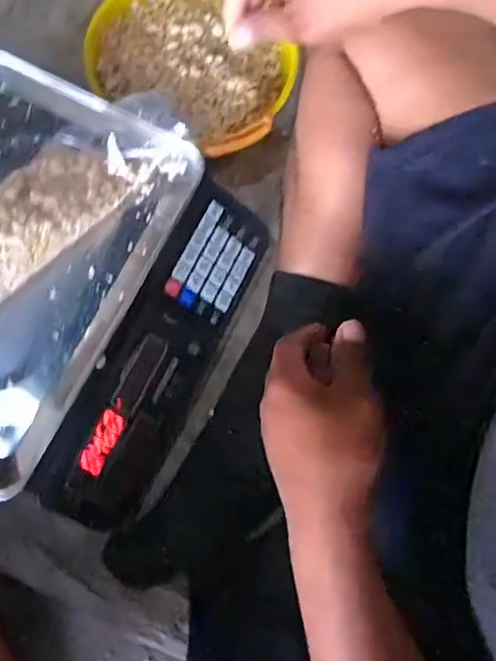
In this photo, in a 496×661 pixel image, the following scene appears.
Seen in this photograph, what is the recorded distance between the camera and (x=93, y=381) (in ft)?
1.48

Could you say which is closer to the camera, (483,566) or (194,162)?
(483,566)

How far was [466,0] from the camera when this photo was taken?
0.36m

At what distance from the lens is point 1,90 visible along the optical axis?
0.45 meters

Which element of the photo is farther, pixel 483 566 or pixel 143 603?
pixel 143 603

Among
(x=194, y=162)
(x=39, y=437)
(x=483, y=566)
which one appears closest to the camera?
(x=483, y=566)

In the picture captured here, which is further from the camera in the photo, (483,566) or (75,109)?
(75,109)

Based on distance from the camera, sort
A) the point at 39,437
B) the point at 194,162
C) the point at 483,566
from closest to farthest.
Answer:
the point at 483,566, the point at 39,437, the point at 194,162

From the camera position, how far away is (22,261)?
0.40m

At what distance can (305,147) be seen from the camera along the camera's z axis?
1.651ft

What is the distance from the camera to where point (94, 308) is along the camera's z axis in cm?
44.7

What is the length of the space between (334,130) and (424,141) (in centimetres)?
7.5

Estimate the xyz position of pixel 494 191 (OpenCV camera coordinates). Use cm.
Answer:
(18.7, -11.4, 46.1)

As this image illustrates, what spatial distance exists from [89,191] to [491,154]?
322 millimetres

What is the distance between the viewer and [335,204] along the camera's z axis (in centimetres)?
50.2

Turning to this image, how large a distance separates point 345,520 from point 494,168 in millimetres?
298

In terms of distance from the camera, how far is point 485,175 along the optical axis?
1.509ft

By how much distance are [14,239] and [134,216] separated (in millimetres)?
113

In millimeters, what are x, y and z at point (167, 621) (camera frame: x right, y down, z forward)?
(-77, 251, 489)

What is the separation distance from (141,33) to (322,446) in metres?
0.44

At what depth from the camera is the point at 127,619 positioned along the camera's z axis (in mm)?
478

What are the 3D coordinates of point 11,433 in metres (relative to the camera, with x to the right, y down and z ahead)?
(-0.195, 0.083, 0.415)

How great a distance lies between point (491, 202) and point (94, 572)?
1.503ft
